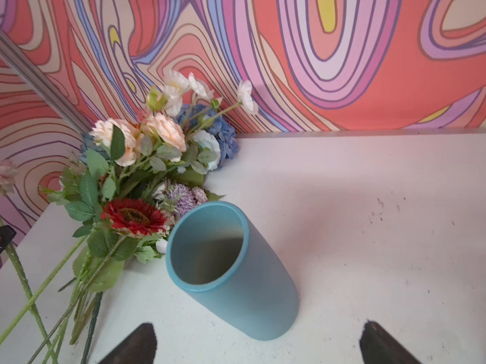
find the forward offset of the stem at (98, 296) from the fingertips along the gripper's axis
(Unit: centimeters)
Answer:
22.4
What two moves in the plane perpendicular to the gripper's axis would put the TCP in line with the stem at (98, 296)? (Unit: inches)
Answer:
left 10.5 / down 8.6
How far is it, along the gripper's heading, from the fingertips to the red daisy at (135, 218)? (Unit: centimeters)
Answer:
26.0
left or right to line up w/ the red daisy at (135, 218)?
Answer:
left
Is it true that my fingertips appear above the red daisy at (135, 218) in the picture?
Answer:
no
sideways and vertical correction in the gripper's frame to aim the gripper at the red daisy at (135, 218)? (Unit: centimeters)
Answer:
left 19.2 / down 9.7
